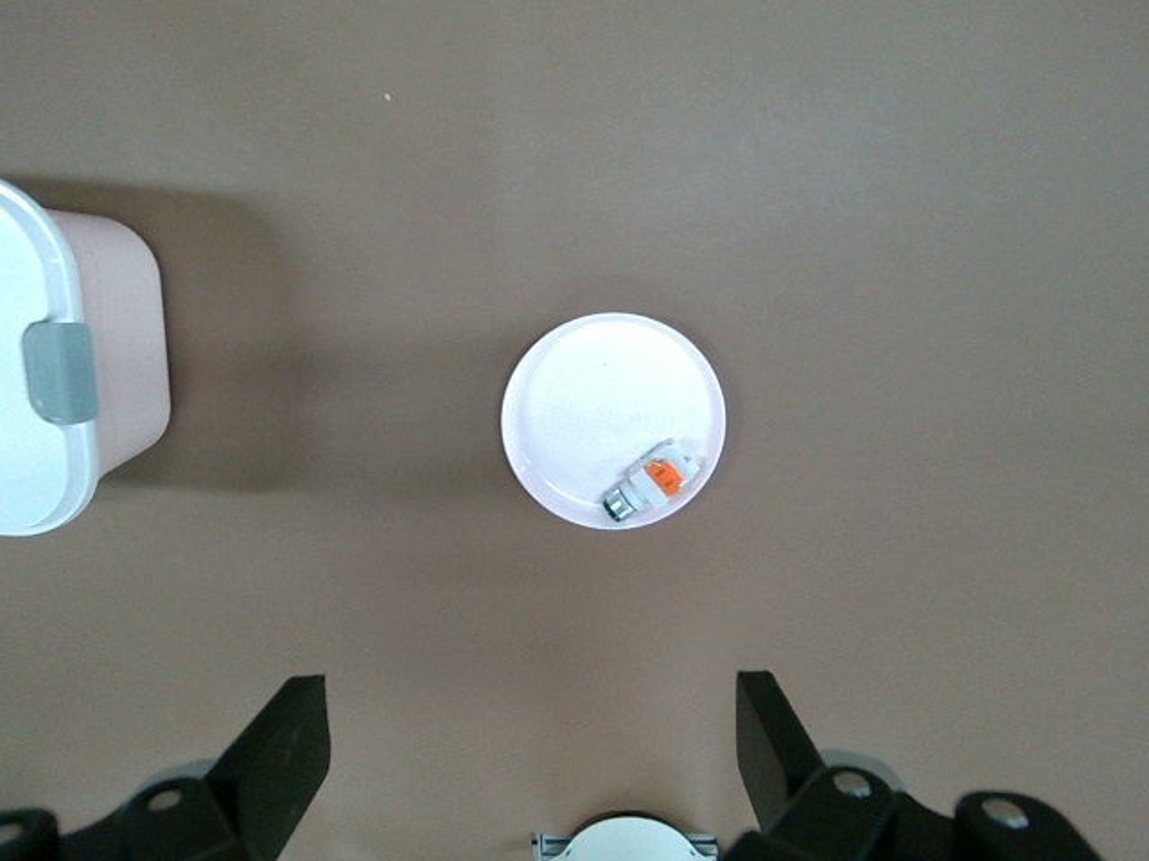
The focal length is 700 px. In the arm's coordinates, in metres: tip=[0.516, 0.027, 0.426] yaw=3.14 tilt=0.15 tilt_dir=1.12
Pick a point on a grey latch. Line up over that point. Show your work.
Grey latch: pixel (58, 348)
Where the gripper would land: (594, 375)
Offset right in the image ≈ -0.322 m
Offset up in the image ≈ 0.046 m
Image right, in the arm's axes = (cos(yaw), sin(yaw)) = (cos(3.14), sin(3.14)) = (-1.000, 0.002)
Image up, in the arm's axes = (-sin(yaw), cos(yaw)) = (-0.002, -1.000)
Move = offset right * image right + offset up * image up = -0.322 * (-1.000, 0.002) + 0.046 * (-0.002, -1.000) = (0.322, -0.047) m
Target = tip + move = (0.516, 0.027) + (0.322, -0.047) = (0.838, -0.020) m
Distance to move = sqrt(0.322^2 + (-0.047)^2) = 0.325 m
Lined up before moving (within 0.02 m)? 0.325 >= 0.02, so no
